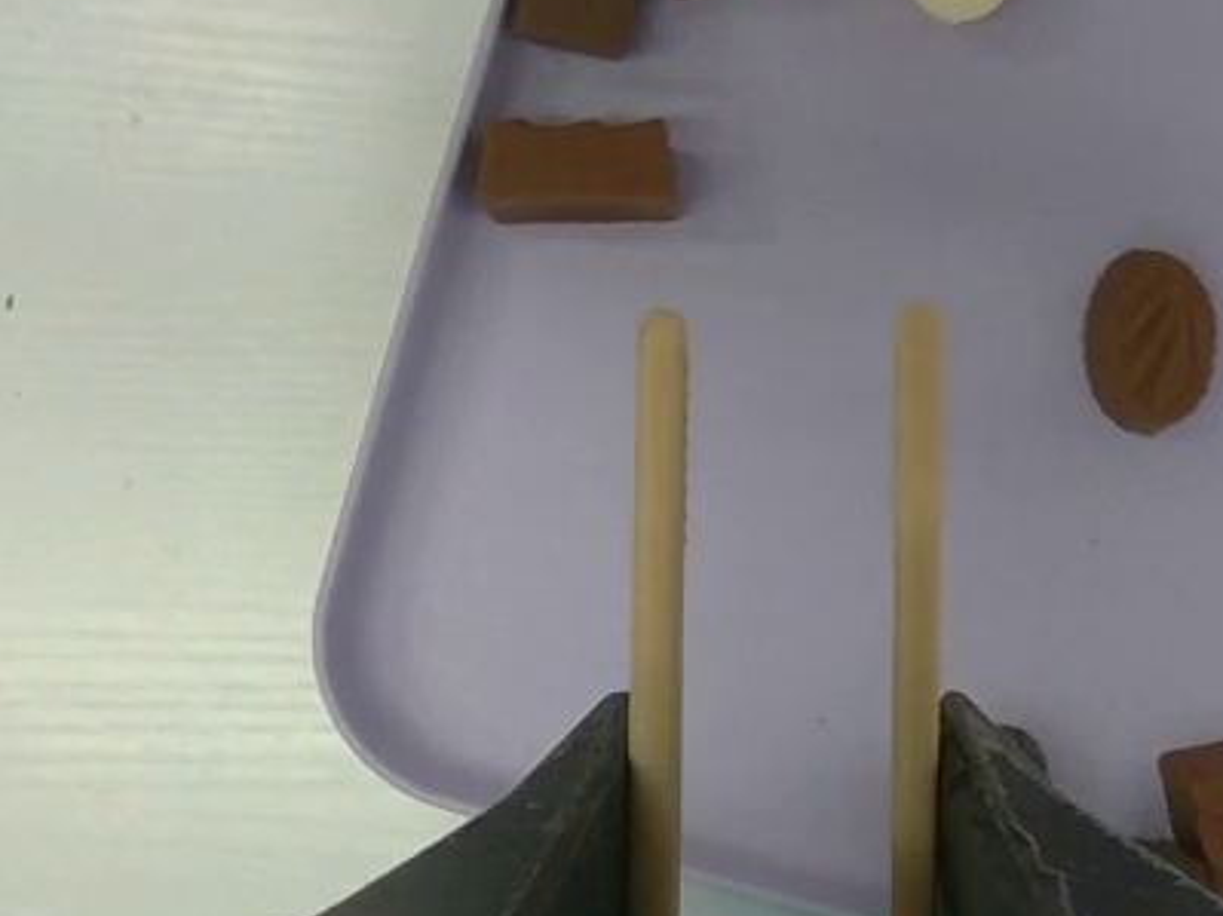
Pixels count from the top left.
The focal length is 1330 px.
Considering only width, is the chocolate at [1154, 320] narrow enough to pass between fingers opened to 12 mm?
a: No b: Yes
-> a
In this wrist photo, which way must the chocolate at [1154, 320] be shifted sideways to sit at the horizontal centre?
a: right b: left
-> b
